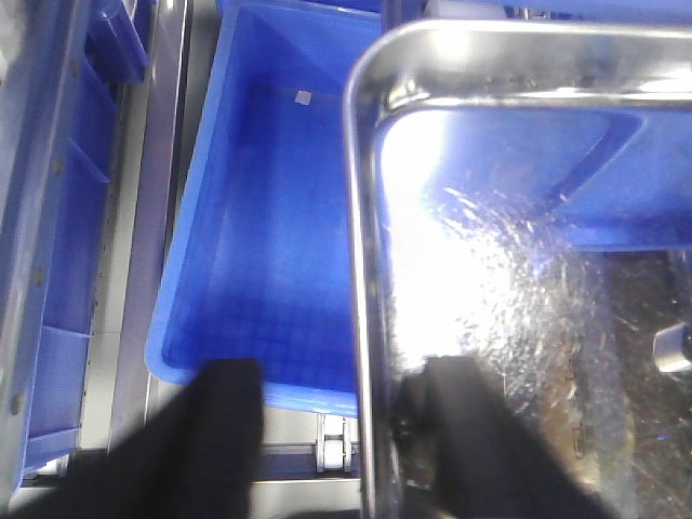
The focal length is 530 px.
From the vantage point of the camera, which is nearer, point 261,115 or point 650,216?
point 650,216

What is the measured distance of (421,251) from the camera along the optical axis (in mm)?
144

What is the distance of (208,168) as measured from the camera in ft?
1.817

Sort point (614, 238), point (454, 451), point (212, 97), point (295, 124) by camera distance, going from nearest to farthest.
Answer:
point (454, 451) → point (614, 238) → point (212, 97) → point (295, 124)

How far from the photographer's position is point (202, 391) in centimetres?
10.0

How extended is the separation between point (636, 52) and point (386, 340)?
0.102 metres

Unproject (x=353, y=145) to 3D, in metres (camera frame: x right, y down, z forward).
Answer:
(0.005, -0.023, 0.135)

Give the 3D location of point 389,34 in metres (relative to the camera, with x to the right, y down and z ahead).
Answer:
(0.013, -0.049, 0.129)

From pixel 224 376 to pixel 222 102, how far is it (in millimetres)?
517

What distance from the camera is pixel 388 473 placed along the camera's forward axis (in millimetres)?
111

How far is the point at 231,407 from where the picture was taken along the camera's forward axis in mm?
96

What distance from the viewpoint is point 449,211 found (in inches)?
5.95

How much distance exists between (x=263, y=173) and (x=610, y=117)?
621mm

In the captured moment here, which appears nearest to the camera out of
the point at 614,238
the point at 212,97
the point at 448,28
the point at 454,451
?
the point at 454,451

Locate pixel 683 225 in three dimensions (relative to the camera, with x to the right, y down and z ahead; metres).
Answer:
(0.122, -0.004, 0.187)

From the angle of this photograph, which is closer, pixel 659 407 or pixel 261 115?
pixel 659 407

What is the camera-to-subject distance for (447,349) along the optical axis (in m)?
0.137

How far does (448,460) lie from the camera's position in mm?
83

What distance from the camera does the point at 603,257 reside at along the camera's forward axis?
16.8cm

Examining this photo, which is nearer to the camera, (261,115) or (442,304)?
(442,304)

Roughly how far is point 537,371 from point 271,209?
0.606m

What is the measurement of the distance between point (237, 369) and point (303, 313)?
0.577m

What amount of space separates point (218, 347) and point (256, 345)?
0.045 m
